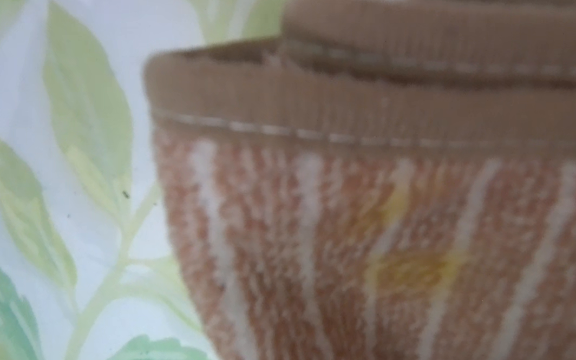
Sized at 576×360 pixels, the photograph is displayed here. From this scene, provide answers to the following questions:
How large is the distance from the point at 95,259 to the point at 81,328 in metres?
0.027

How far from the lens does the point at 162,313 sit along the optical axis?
0.119 m

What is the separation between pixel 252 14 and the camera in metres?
0.089

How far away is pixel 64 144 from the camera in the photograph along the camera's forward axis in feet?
0.387

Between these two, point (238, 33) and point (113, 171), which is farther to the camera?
point (113, 171)

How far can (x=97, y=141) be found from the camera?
113 millimetres

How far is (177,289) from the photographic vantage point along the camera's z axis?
115mm

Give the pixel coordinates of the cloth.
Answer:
(518, 296)

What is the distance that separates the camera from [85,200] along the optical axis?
119 mm

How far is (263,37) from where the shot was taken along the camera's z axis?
8.9 cm

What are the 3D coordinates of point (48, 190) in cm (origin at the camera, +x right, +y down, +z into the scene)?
(-6.9, 0.4, 12.4)

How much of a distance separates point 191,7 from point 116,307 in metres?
0.087

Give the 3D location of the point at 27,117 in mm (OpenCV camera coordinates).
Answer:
(-71, -15, 121)

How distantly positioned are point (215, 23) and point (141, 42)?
0.82 inches

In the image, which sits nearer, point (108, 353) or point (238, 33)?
point (238, 33)

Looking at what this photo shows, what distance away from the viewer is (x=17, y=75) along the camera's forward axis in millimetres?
119

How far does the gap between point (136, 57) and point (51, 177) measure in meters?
0.046
